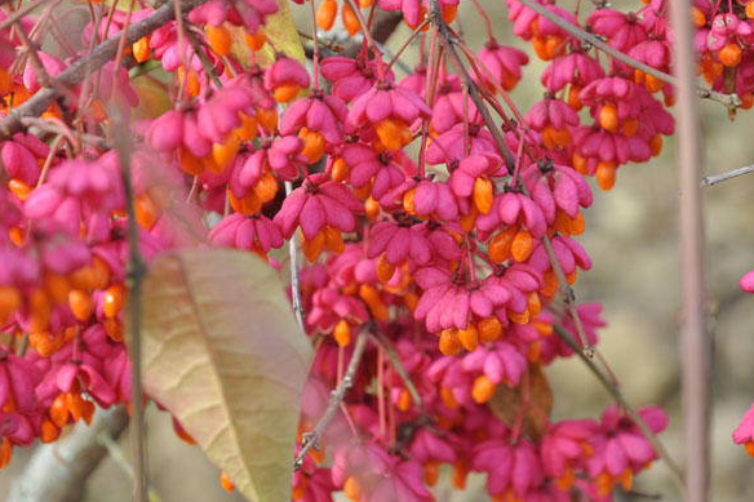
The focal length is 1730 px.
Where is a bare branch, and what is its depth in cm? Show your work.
Position in the image: (335, 398)
Edge pixels: (297, 467), (369, 328)
Size in the image = √((369 - 297)² + (467 - 328)²) = 157 px
Actual size ≈ 2.8 cm
Distance from the camera = focal length × actual size / size in the image = 1730 × 2.8 / 157 = 30.9 cm
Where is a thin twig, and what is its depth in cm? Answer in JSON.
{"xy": [478, 97], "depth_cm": 28.7}
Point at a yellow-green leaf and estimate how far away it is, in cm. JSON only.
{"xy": [271, 27], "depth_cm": 31.1}
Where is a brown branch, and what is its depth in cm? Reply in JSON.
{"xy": [93, 65], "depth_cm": 27.7}
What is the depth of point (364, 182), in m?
0.287
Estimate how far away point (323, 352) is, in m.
0.360
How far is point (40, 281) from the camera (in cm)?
22.4
